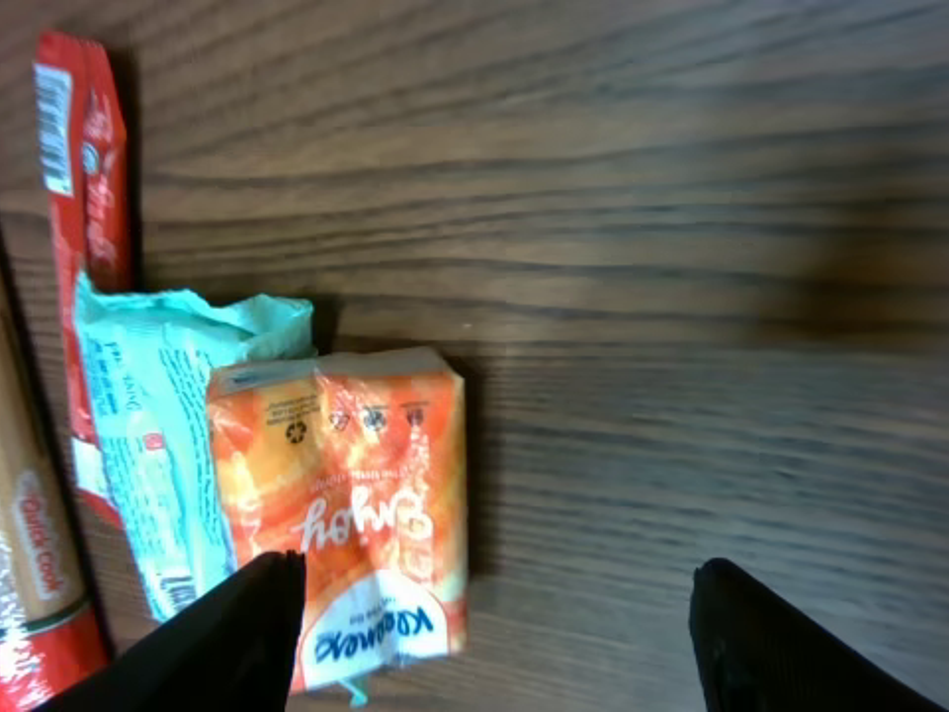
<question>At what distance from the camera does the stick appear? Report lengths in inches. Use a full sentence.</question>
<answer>The camera is separated from the stick by 6.9 inches.</answer>
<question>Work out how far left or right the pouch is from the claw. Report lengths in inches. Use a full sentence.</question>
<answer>Centering the tool tip on the pouch calls for a sideways translation of 1.3 inches left.</answer>
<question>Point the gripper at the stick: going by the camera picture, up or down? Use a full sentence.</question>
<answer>In the camera picture, the vertical way to aim at the stick is up.</answer>
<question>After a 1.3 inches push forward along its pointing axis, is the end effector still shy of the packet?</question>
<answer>yep</answer>
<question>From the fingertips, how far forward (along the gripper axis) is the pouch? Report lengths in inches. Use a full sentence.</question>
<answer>Along where the gripper points, the separation between its tips and the pouch is 1.7 inches.</answer>
